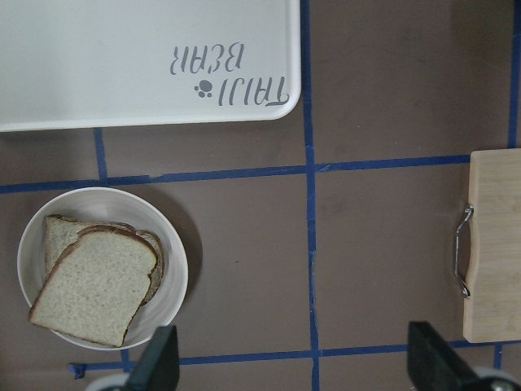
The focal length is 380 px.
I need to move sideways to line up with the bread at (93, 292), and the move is 0.20 metres to the left.
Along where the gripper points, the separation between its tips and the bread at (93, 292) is 0.26 metres.
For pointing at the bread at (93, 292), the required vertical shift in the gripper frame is down.
